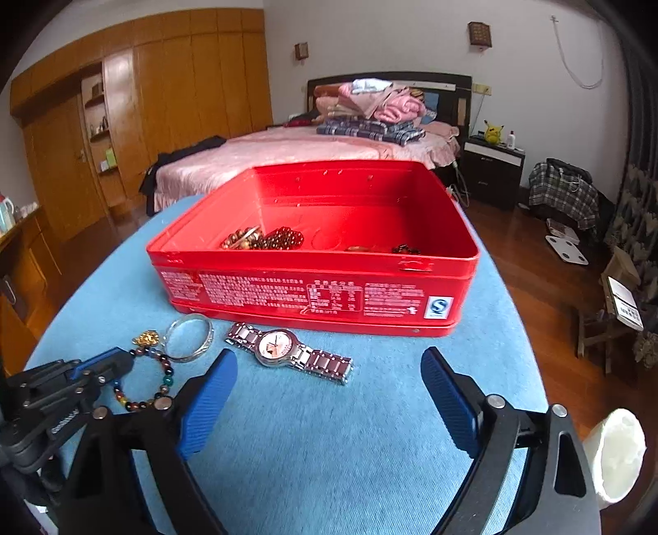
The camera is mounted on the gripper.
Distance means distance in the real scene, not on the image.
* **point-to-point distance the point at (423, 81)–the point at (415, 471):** 253.3 centimetres
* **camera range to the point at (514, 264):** 101.7 centimetres
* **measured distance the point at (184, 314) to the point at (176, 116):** 325.6 centimetres
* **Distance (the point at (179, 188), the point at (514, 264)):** 167.8 centimetres
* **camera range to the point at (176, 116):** 213.6 centimetres
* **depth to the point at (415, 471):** 9.8 centimetres
